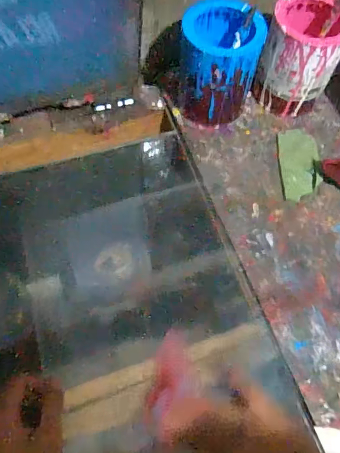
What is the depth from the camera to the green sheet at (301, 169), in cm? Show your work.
Edge pixels: (290, 129), (299, 201)
Physical size across the line of sight ≈ 10.6 cm
Size in pixels = √((299 - 290)² + (201 - 129)²) = 73 px
Focal length ≈ 400 px
Depth = focal length × physical size / size in pixels = 400 × 10.6 / 73 = 58.1 cm
